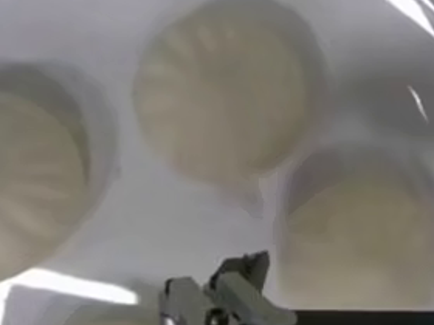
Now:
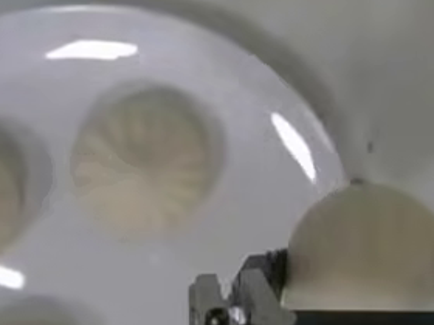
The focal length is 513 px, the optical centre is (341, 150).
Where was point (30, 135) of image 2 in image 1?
[82, 79]
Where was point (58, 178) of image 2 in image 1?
[125, 129]
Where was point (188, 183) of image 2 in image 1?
[284, 111]
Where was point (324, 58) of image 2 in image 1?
out of view
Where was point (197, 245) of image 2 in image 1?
[309, 188]
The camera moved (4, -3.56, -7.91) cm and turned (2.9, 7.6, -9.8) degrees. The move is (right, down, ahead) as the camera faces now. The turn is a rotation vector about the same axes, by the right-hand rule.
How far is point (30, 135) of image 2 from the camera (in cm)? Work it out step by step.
Same point in image 1: (82, 79)
Lens distortion: small
Corrected for the turn = (82, 79) rotated by (-2.9, -7.6, 9.8) degrees = (8, 49)
Disparity in y = 49 - 135 = -86 px
Pixels from centre = 49 - 150 = -101 px
Depth = (focal length * move down - pixels from centre * move ahead) / disparity = (513 * (-3.56) - (-101) * (-7.91)) / (-86) = (-1826.28 - 798.91) / (-86) = -2625.19 / (-86) = 30.5 cm
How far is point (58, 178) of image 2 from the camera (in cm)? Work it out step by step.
Same point in image 1: (125, 129)
Lens distortion: small
Corrected for the turn = (125, 129) rotated by (-2.9, -7.6, 9.8) degrees = (46, 109)
Disparity in y = 109 - 178 = -69 px
Pixels from centre = 109 - 150 = -41 px
Depth = (focal length * move down - pixels from centre * move ahead) / disparity = (513 * (-3.56) - (-41) * (-7.91)) / (-69) = (-1826.28 - 324.31) / (-69) = -2150.59 / (-69) = 31.2 cm
